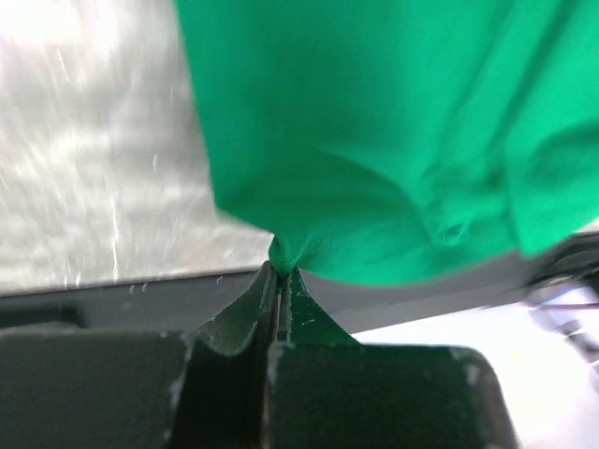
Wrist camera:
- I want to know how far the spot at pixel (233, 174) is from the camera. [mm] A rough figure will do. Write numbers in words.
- One hundred fifty-one millimetres
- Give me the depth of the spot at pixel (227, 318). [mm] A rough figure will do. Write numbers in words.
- Eighty-eight millimetres
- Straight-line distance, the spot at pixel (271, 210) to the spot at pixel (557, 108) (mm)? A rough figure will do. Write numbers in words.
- One hundred forty-five millimetres
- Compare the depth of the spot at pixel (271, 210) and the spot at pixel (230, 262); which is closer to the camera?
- The spot at pixel (271, 210)
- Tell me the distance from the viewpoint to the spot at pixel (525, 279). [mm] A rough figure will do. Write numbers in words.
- Three hundred eighty-two millimetres
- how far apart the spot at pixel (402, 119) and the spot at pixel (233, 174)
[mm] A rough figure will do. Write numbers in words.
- Seventy-four millimetres
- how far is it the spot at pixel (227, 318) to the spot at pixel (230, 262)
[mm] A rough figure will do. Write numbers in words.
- One hundred eighteen millimetres
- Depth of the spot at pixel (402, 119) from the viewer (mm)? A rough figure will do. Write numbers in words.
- One hundred fifty-two millimetres
